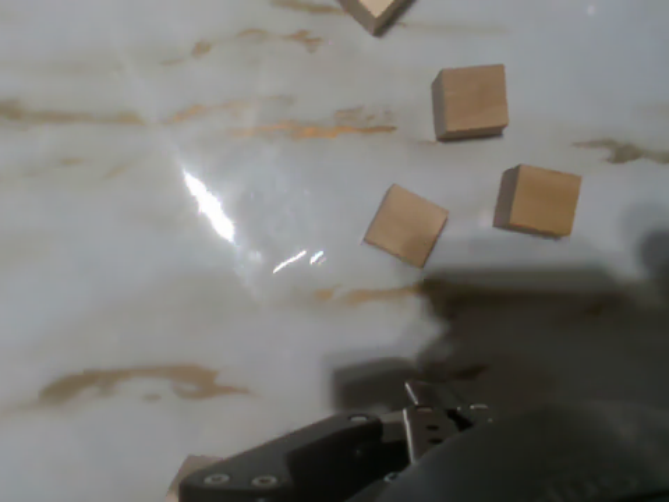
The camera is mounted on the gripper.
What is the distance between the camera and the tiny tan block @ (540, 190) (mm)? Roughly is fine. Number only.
304
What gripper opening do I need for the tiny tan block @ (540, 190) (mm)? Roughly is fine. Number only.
37
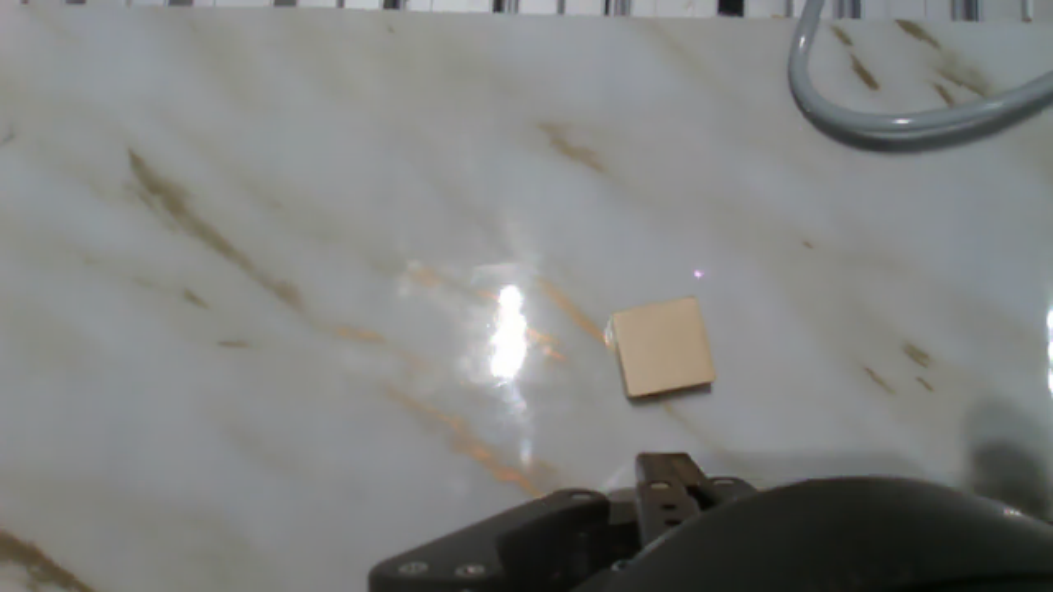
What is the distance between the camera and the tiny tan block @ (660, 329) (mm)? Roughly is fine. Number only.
251
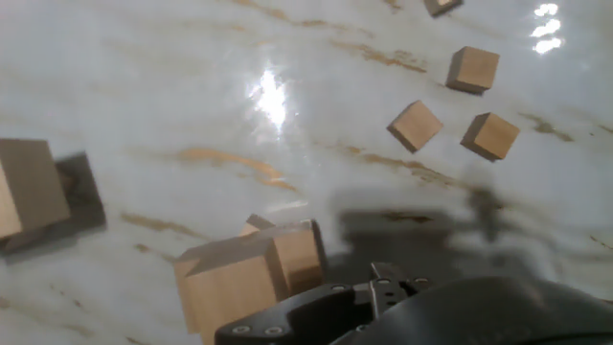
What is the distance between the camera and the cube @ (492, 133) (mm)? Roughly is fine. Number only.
358
